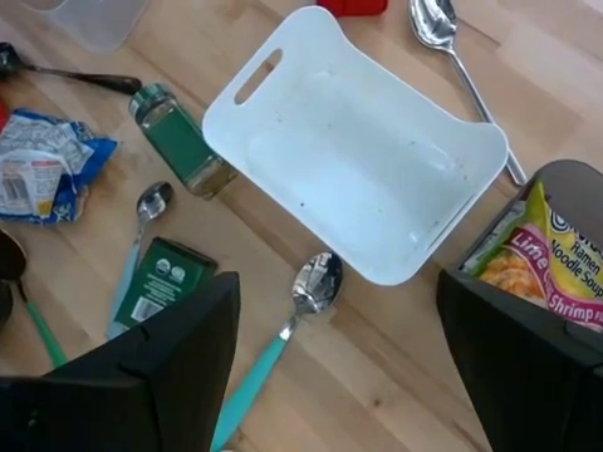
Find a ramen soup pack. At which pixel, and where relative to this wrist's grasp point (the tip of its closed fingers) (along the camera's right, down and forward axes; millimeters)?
(550, 271), offset (147, 12, 149)

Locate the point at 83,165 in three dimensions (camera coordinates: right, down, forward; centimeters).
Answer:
(-20.2, -5.7, 38.2)

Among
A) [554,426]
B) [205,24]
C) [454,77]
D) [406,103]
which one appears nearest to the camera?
[554,426]

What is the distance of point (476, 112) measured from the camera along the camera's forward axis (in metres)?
0.358

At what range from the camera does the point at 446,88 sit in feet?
1.202

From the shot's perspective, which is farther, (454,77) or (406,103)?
(454,77)

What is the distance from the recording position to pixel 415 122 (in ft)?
1.160

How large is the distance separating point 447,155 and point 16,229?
425mm

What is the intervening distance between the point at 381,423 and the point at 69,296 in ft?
1.015

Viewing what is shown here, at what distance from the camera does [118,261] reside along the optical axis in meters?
0.393

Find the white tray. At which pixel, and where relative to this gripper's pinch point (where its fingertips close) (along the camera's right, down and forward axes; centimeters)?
[348,163], offset (3.0, -7.4, 25.8)

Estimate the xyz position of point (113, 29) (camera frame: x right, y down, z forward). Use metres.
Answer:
(-0.200, -0.209, 0.436)

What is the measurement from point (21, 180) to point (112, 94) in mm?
124

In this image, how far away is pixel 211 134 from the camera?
0.310 metres

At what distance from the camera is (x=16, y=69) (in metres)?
0.442

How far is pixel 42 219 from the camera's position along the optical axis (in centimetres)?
37.5

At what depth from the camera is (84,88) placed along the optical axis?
43.0 cm

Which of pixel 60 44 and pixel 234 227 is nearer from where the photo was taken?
pixel 234 227

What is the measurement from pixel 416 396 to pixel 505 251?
0.479 feet
